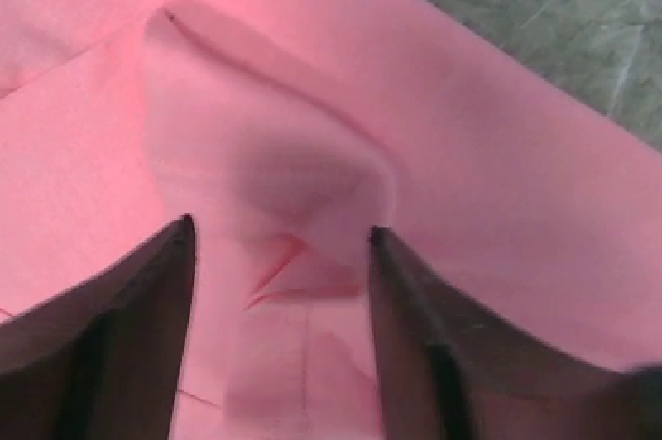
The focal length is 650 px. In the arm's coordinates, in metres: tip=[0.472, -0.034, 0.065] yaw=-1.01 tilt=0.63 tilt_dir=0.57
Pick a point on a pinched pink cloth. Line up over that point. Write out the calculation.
Pinched pink cloth: at (116, 48)
Spot straight below the gripper: (288, 189)
Gap right in the image ≈ -0.050 m
Gap up in the image ≈ 0.039 m
Image right, in the arm's axes = (cos(yaw), sin(yaw)) = (cos(-1.01), sin(-1.01)) = (0.532, -0.847)
Image up, in the arm's axes = (-sin(yaw), cos(yaw)) = (0.847, 0.532)
Move = gap right × image right + gap up × image up = -0.050 × (0.532, -0.847) + 0.039 × (0.847, 0.532) = (0.006, 0.063) m
Target = tip + move = (0.472, -0.034) + (0.006, 0.063) = (0.478, 0.029) m
Distance to move = √(0.006² + 0.063²) = 0.063 m
Lined up already (within 0.02 m)? 0.063 ≥ 0.02, so no
